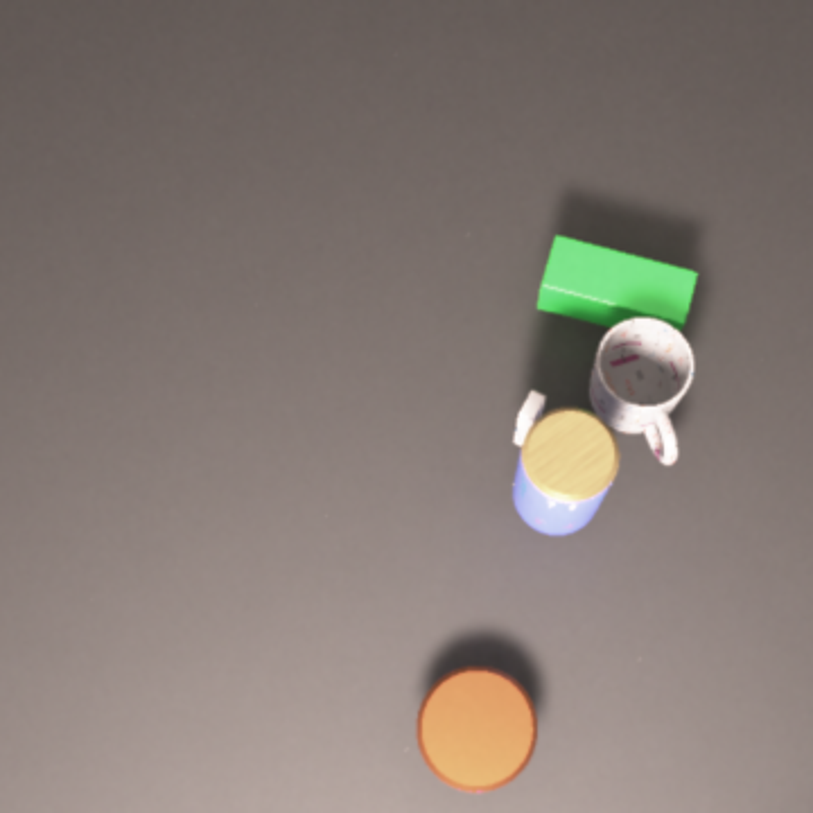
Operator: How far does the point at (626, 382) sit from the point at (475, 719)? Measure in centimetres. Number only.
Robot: 28.5
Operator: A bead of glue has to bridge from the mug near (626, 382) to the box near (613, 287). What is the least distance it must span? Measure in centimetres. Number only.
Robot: 1.4
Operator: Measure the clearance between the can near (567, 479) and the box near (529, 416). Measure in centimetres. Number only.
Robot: 0.8
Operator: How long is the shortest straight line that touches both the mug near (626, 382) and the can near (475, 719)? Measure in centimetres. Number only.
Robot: 19.3
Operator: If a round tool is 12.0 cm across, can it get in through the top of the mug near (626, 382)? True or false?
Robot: False
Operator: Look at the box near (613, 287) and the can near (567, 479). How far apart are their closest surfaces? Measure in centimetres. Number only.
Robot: 11.1
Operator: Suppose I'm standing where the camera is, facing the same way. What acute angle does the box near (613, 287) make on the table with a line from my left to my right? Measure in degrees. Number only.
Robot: 17
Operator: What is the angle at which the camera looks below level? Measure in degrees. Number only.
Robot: 73
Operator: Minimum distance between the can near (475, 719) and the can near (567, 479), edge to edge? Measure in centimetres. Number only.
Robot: 11.0
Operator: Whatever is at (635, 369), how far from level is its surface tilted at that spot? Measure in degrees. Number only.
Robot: 1
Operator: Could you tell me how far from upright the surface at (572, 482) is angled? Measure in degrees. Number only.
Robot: 89
